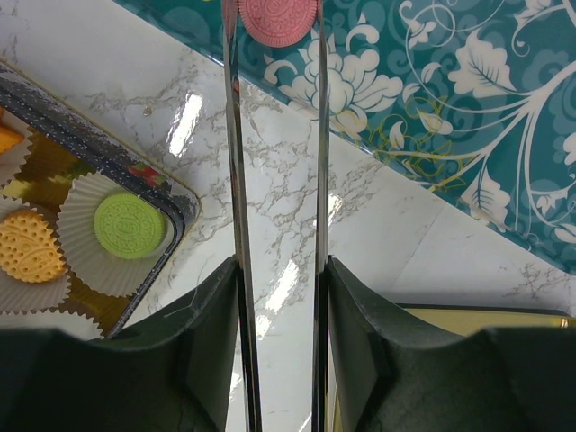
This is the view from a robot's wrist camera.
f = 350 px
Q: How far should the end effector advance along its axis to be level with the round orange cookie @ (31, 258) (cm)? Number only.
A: 4.6
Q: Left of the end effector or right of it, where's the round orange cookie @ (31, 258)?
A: left
